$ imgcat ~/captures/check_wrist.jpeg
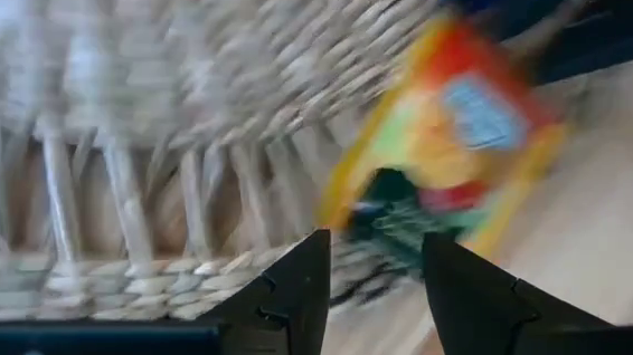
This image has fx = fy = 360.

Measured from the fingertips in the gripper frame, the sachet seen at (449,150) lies 2.2 cm to the right, 2.6 cm up and 1.8 cm forward.
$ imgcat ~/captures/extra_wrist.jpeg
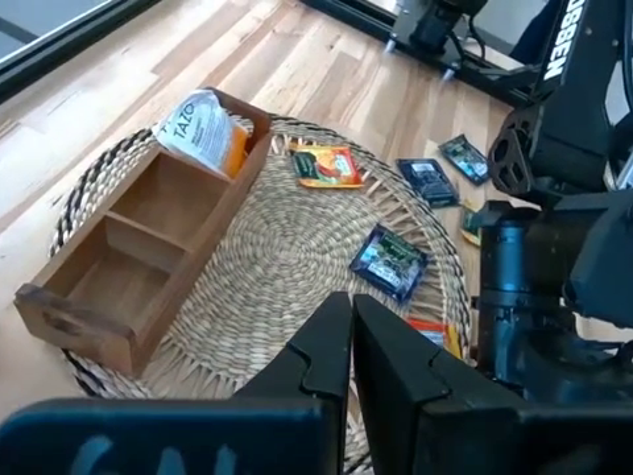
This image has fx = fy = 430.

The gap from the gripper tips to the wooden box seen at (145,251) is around 25.2 cm.
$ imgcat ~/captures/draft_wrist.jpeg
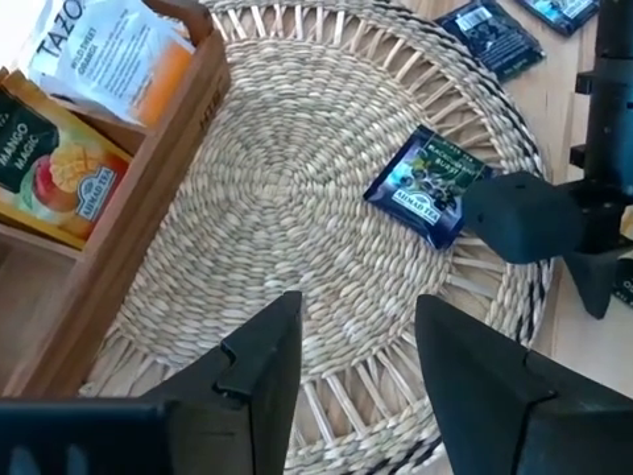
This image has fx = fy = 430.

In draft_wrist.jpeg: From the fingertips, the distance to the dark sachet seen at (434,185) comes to 18.7 cm.
